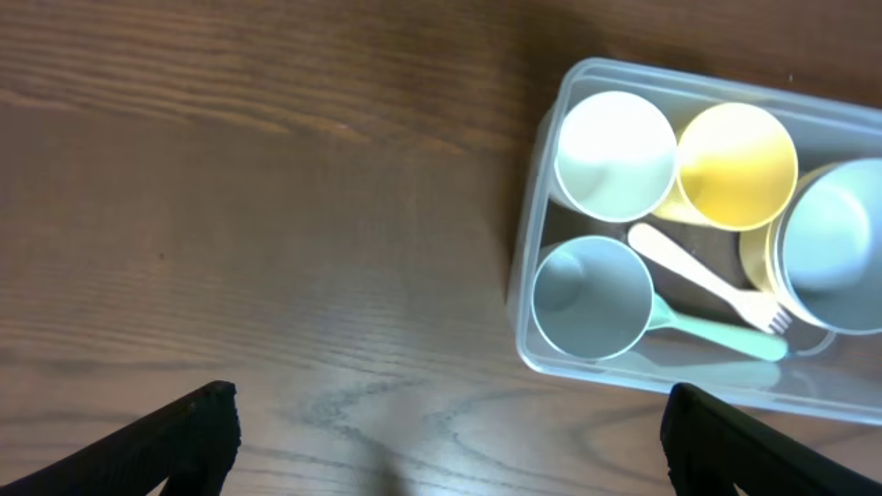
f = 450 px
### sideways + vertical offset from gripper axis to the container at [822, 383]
The sideways and vertical offset from the gripper's axis to the container at [822, 383] is 31.7 cm to the right and 19.3 cm down.

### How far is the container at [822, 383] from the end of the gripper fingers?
About 42.9 cm.

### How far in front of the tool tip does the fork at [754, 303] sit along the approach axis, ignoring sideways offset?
23.3 cm.

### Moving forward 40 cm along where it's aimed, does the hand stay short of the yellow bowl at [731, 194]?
Nope

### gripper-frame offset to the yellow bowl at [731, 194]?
Move the gripper 18.1 cm to the right, 2.0 cm down and 19.6 cm forward.

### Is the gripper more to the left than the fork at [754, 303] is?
Yep

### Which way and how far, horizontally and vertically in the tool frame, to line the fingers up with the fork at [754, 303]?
The in-plane displacement from the gripper axis to the fork at [754, 303] amounts to 25.2 cm to the right and 12.6 cm down.

